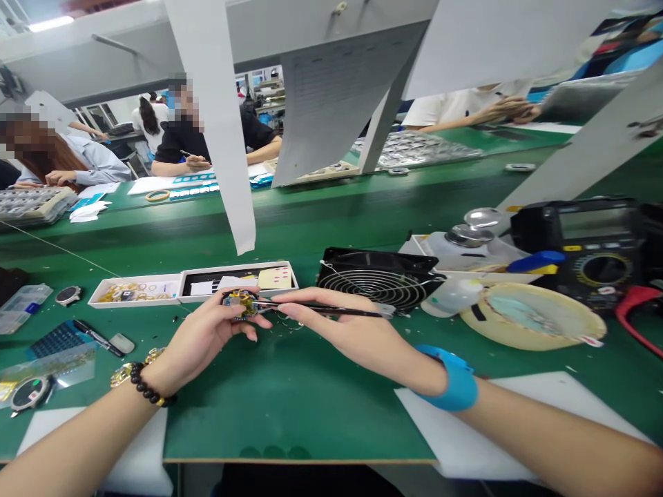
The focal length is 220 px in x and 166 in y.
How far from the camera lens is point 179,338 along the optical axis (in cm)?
18.4

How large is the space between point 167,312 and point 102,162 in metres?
1.07

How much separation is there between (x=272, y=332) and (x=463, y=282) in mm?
246

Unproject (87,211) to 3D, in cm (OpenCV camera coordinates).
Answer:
(-79.2, -17.9, 47.0)

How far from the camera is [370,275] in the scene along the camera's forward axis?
1.019 feet

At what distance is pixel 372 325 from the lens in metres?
0.24

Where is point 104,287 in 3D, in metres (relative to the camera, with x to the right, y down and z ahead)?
(-0.423, 0.107, 0.286)

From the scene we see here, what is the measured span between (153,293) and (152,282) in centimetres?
3.3

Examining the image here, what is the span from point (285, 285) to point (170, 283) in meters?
0.23

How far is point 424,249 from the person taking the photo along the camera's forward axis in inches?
16.74

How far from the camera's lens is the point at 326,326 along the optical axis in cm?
22.8

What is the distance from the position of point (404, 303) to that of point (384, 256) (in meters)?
0.09

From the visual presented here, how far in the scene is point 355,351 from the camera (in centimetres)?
23.1

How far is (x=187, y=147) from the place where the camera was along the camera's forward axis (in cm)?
77.6

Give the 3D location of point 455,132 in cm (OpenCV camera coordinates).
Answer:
(43.5, -61.2, 117.1)

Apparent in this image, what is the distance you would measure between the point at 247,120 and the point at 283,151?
0.64m

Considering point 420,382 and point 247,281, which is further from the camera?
point 247,281

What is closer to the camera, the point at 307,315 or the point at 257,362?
the point at 307,315

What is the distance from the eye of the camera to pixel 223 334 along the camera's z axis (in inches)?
9.59

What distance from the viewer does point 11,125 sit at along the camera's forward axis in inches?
13.28
